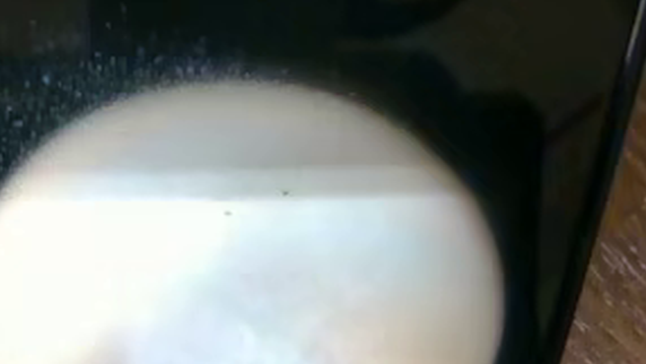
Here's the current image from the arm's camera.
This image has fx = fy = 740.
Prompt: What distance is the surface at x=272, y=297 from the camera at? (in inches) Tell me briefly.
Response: Somewhere near 2.8in.

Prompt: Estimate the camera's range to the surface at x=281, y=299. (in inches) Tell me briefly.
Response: 2.8in from the camera.

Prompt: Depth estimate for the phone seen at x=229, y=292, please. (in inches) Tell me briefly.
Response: The camera is 2.8in from the phone seen at x=229, y=292.

